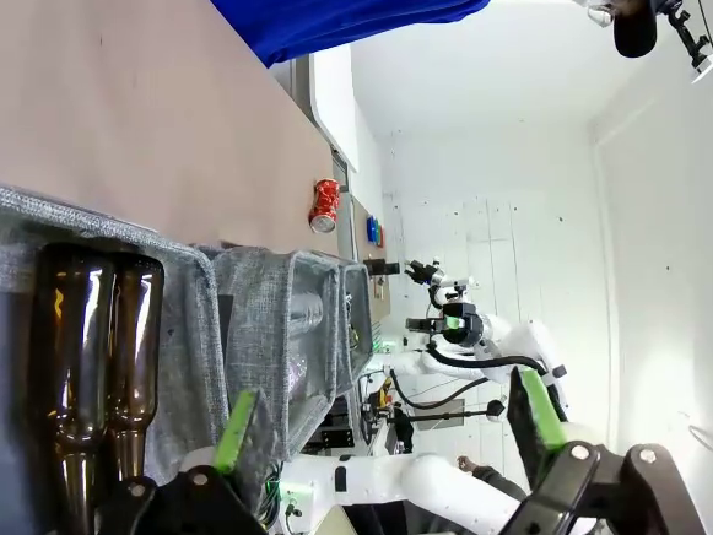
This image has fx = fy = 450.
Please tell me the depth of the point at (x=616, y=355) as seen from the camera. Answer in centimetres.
Approximately 342.6 centimetres.

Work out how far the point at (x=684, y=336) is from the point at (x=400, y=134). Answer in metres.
My estimate is 2.882 metres.

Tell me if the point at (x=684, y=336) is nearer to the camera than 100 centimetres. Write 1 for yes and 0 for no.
0

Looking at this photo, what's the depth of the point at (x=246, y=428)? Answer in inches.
4.5 inches.

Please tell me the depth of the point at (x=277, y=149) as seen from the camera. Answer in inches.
Estimated at 29.1 inches.

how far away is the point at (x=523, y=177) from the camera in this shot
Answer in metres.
I'd estimate 3.728 metres.

